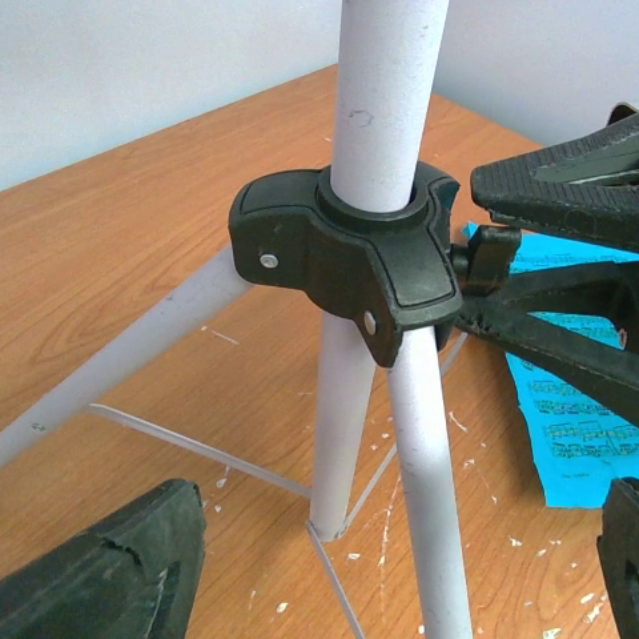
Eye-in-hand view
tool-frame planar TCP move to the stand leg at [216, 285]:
left: 4.7 cm, up: 2.4 cm
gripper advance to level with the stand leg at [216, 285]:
5.2 cm
